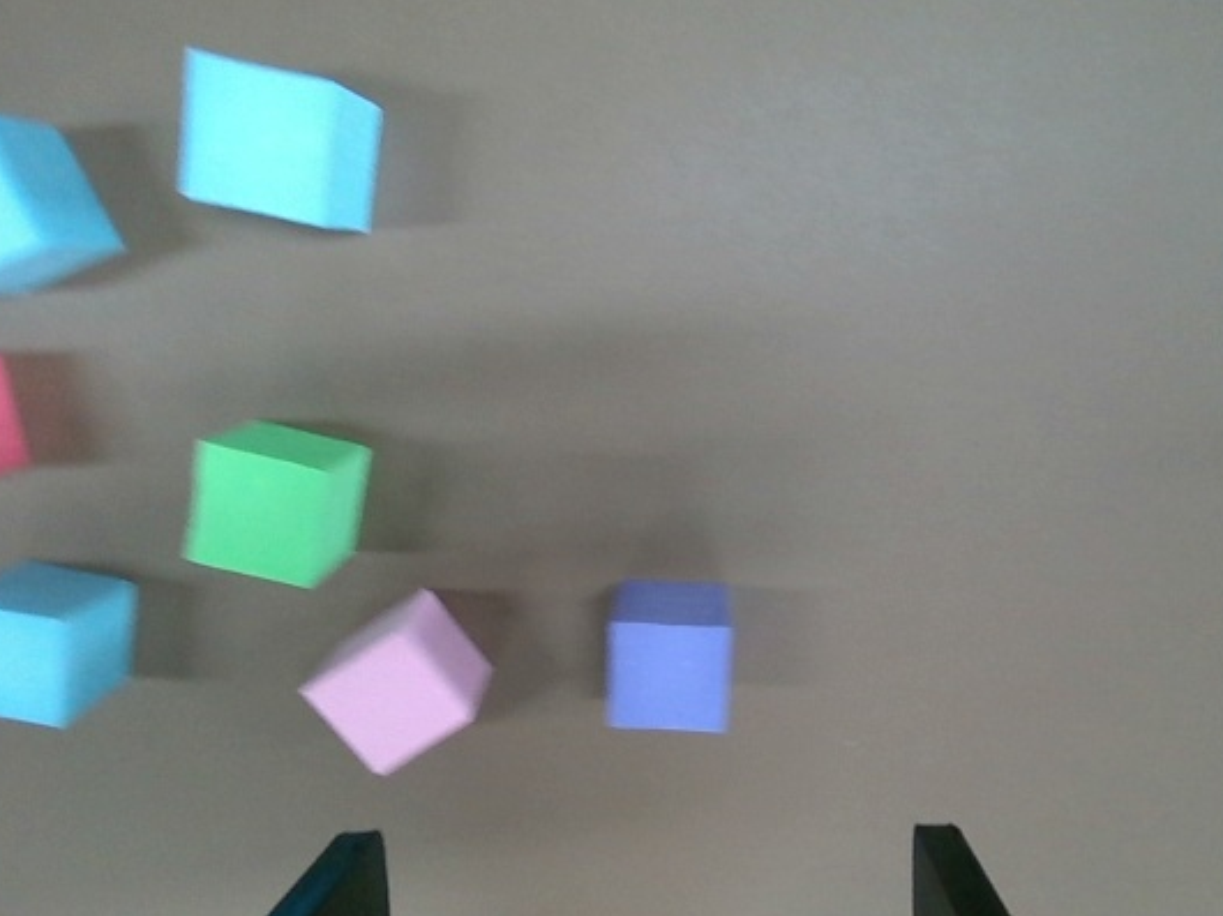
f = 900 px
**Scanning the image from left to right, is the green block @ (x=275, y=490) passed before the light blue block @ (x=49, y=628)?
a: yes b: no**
b: no

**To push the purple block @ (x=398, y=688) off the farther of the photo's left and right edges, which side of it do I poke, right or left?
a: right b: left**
b: left

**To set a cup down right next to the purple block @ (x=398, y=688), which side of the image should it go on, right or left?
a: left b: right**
a: left

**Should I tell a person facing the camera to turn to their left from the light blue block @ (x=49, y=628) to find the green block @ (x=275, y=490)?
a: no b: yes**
b: yes

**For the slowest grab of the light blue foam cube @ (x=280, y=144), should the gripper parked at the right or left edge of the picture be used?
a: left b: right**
b: right

